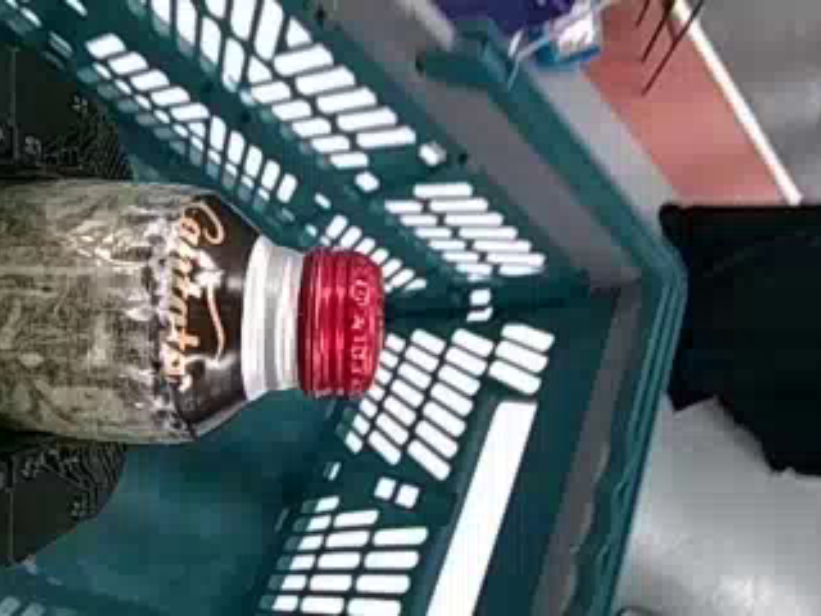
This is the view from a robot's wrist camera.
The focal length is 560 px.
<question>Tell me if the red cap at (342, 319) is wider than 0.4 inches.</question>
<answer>Yes.</answer>
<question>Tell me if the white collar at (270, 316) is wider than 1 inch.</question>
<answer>No.</answer>
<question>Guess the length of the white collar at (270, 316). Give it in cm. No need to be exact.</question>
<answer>4 centimeters.</answer>
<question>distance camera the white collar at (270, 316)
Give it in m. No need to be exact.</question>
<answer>0.15 meters.</answer>
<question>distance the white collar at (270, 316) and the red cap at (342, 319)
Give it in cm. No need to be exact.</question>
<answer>2 centimeters.</answer>
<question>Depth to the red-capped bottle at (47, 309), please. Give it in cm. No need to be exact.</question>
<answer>14 centimeters.</answer>
